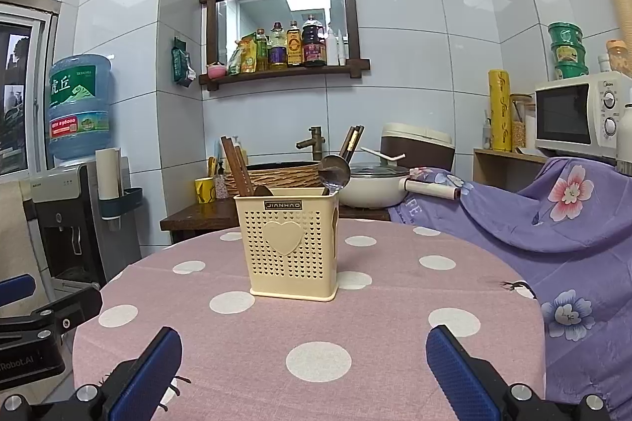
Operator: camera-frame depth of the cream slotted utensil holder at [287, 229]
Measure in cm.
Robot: The z-distance from the camera to the cream slotted utensil holder at [287, 229] is 41.8 centimetres.
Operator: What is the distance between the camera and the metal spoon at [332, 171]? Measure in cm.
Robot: The z-distance from the camera to the metal spoon at [332, 171] is 40.2 centimetres.
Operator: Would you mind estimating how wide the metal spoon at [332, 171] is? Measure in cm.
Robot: The width of the metal spoon at [332, 171] is 4.4 centimetres.
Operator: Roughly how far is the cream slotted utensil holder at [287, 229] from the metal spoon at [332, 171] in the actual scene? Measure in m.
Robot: The real-world distance between the cream slotted utensil holder at [287, 229] and the metal spoon at [332, 171] is approximately 0.100 metres.
